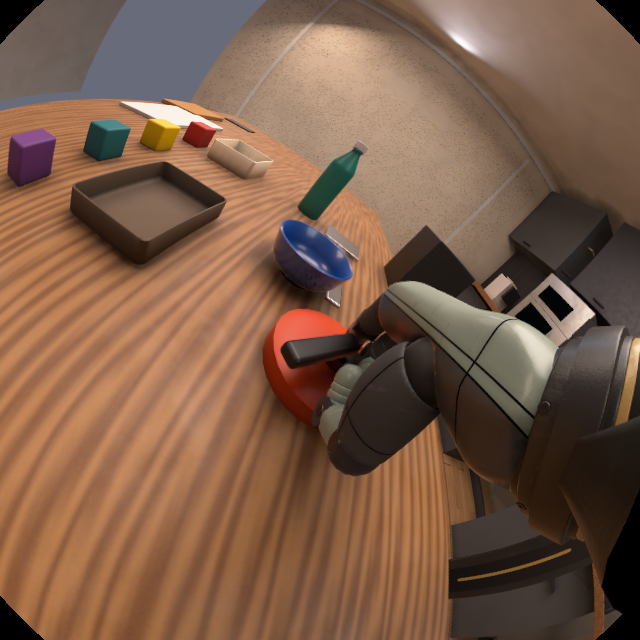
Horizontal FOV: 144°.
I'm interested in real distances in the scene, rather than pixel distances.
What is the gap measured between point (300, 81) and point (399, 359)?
3.025 metres

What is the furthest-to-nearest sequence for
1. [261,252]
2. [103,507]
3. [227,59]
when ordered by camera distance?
[227,59]
[261,252]
[103,507]

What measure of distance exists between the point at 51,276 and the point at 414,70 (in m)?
3.127

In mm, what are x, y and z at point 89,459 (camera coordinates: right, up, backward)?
(-122, -74, -80)

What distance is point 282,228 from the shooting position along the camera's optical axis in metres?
0.273

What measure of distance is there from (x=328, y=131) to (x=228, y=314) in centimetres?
274.1

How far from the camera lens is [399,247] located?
2.809 m

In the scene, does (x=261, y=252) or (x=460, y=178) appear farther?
(x=460, y=178)

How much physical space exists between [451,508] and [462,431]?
6.302 ft

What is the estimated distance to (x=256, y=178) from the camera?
0.499 meters

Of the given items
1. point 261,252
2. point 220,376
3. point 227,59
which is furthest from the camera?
point 227,59

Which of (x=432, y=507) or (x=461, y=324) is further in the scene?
(x=432, y=507)

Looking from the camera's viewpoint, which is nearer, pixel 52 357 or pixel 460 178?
pixel 52 357

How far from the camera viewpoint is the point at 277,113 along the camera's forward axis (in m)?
2.049

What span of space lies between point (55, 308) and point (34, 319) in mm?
19

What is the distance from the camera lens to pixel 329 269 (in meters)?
0.350

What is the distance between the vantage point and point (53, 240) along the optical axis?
0.403 feet

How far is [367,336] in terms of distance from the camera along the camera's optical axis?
7.89 inches

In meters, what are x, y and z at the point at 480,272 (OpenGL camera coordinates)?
(2.076, 0.614, -2.804)

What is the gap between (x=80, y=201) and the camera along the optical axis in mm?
138

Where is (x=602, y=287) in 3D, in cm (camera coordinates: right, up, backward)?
(225.8, 26.0, -110.8)

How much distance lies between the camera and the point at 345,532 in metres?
0.143

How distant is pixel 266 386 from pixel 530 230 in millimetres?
3328
